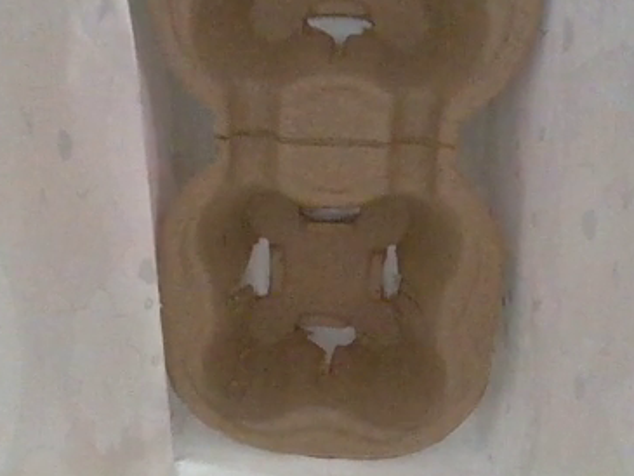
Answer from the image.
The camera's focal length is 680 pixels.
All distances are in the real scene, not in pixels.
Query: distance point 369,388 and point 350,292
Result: The distance separating point 369,388 and point 350,292 is roughly 38 millimeters.
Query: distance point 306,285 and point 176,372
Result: The distance separating point 306,285 and point 176,372 is roughly 61 millimeters.
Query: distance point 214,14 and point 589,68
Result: The distance separating point 214,14 and point 589,68 is roughly 102 millimeters.
